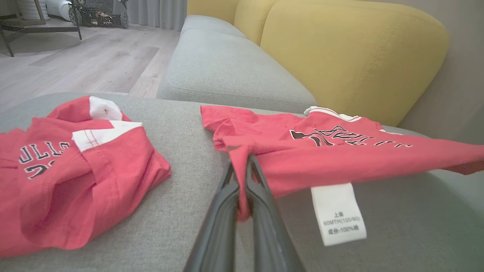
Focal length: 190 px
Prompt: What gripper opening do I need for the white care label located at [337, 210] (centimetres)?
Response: 2.5 centimetres.

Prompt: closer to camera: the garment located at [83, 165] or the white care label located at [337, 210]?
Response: The white care label.

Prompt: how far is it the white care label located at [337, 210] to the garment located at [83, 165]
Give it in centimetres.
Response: 21.2 centimetres.

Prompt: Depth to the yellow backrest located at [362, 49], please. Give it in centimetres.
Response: 56.5 centimetres.

